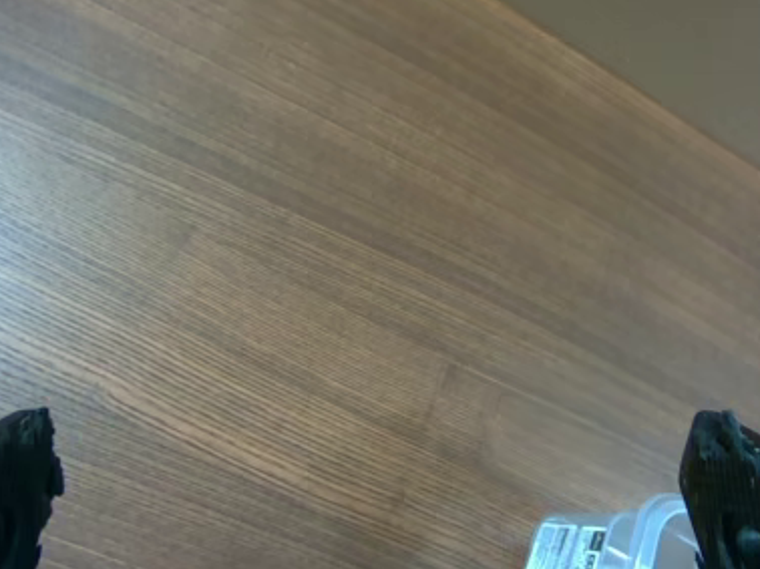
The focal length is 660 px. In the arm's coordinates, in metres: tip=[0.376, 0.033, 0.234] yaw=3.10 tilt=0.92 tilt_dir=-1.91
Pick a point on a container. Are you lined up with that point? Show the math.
Container: at (638, 541)
Where the gripper would land, going straight down: (181, 476)
Gap right in the picture ~ 0.183 m
Gap up in the picture ~ -0.026 m
Picture right, in the arm's axes = (cos(yaw), sin(yaw)) = (cos(3.10), sin(3.10)) = (-0.999, 0.042)
Picture up, in the arm's axes = (-sin(yaw), cos(yaw)) = (-0.042, -0.999)
Move = gap right * picture right + gap up * picture up = 0.183 * (-0.999, 0.042) + (-0.026) * (-0.042, -0.999) = (-0.182, 0.034) m
Target = tip + move = (0.376, 0.033) + (-0.182, 0.034) = (0.194, 0.067) m
Length of the move = sqrt((-0.182)**2 + 0.034**2) = 0.185 m
Lined up (within 0.02 m)? 0.185 >= 0.02, so no
